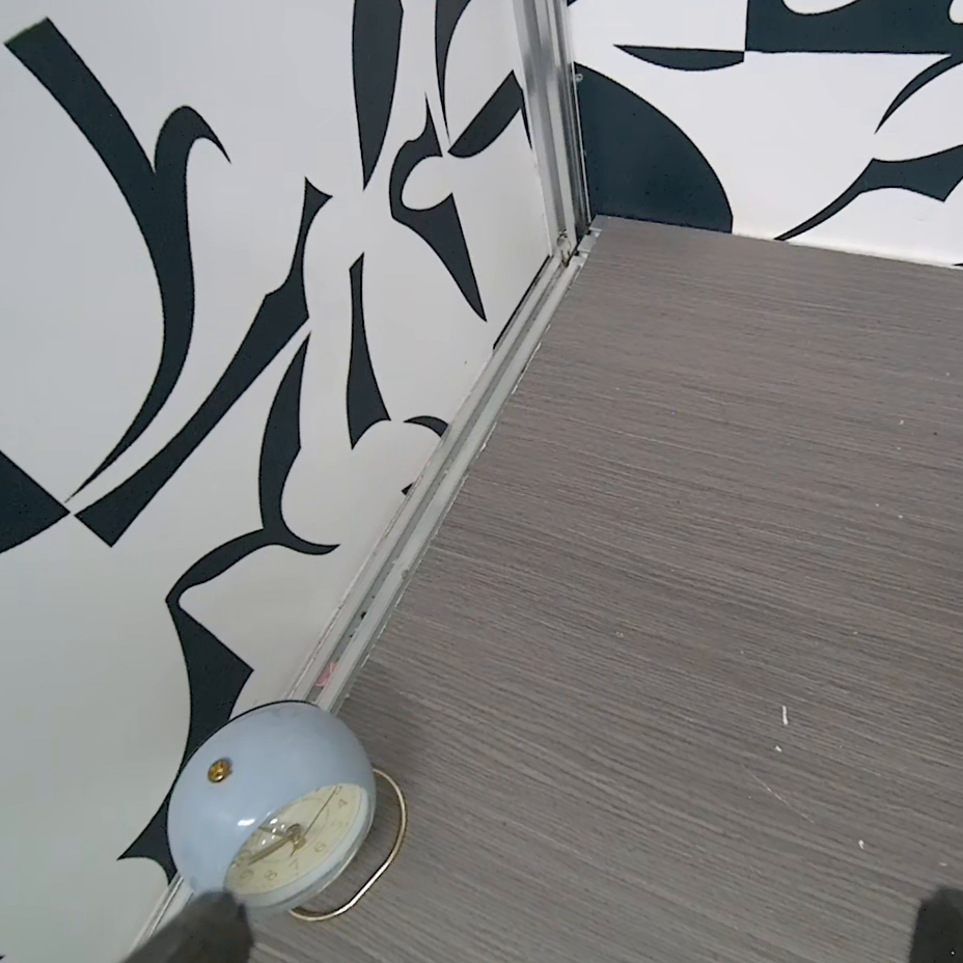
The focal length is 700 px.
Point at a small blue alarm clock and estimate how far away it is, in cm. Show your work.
Location: (275, 813)
Edge pixels: (199, 750), (344, 868)
Size in pixels = √((344 − 199)² + (868 − 750)²) = 187 px
True size ≈ 8.5 cm
Depth = focal length × true size ÷ size in pixels = 700 × 8.5 ÷ 187 = 31.8 cm
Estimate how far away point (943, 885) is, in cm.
32.2
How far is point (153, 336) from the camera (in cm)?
32.2
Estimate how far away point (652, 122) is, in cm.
55.9
